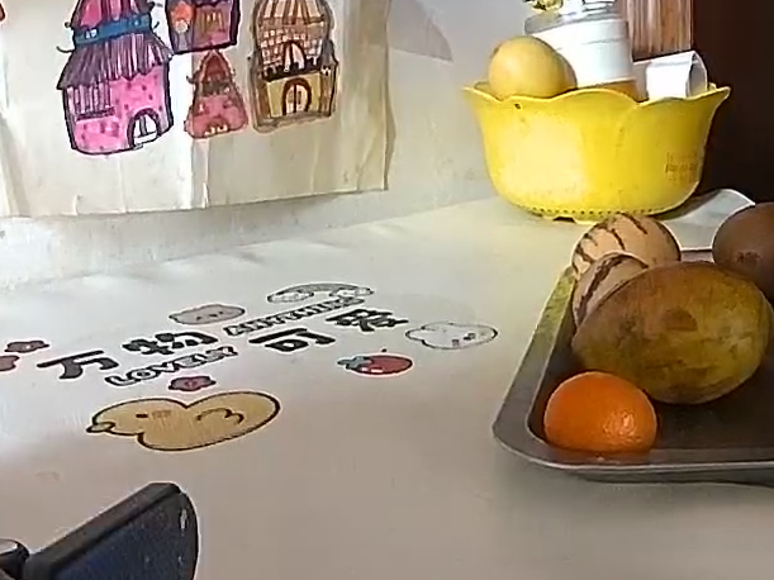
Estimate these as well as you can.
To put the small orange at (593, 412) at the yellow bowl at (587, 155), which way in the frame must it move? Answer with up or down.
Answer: up
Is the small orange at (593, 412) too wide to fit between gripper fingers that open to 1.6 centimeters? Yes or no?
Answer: yes
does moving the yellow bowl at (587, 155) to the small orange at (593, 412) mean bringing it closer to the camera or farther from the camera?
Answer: closer
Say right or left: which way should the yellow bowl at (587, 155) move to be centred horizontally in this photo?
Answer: left
